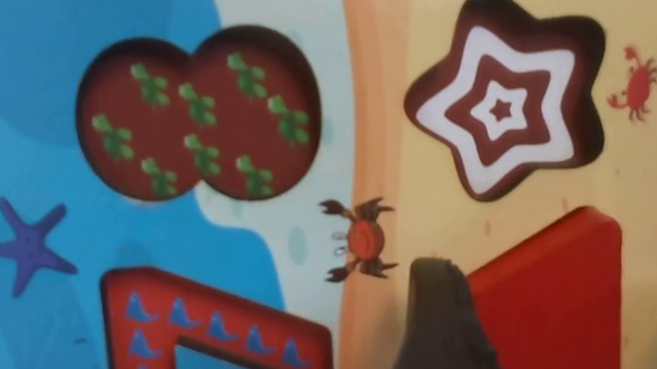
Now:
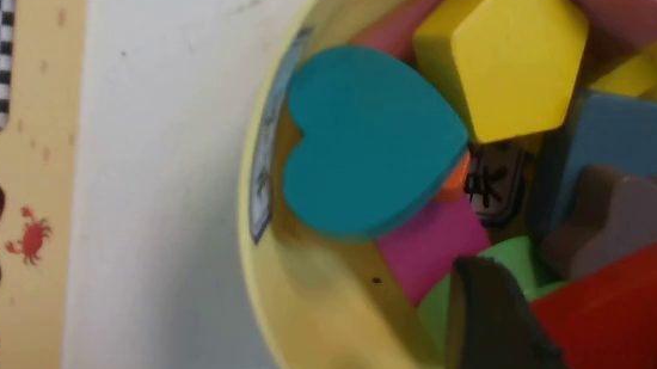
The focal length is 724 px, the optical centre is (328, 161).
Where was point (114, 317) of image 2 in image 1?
out of view
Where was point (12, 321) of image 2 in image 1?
[620, 197]
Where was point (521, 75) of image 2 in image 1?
out of view
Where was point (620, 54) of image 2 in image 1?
out of view
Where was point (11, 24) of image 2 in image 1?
out of view
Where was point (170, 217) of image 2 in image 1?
out of view
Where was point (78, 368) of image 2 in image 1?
out of view
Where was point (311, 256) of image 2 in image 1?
out of view
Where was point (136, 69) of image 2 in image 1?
out of view
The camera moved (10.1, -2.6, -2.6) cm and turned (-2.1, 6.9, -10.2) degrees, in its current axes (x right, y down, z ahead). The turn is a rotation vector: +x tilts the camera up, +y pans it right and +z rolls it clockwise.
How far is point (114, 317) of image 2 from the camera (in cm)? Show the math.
Match in image 1: out of view, so can't triangulate
Estimated depth ~ 16.5 cm
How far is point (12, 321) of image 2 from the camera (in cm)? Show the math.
Match in image 1: (620, 197)
Lens distortion: small
Corrected for the turn = (620, 197) rotated by (2.1, -6.9, 10.2) degrees = (515, 211)
Shift in x = 515 - 12 = 503 px
Pixels from centre = 515 - 328 = 187 px
Depth = (focal length * move right - pixels from centre * move ahead) / shift = (724 * 10.1 - 187 * (-2.6)) / 503 = (7312.4 - (-486.2)) / 503 = 7798.6 / 503 = 15.5 cm
